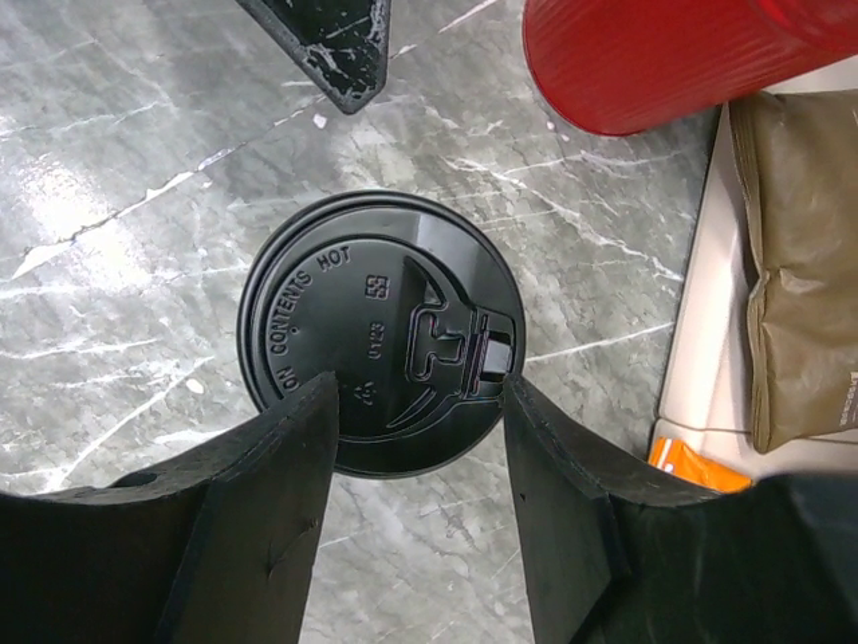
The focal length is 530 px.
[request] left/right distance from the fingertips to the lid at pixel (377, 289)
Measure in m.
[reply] 0.012 m left
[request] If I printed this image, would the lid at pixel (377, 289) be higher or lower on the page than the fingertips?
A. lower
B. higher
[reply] B
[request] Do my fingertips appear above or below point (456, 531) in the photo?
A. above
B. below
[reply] A
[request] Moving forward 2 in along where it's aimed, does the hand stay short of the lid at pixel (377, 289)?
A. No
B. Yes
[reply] A
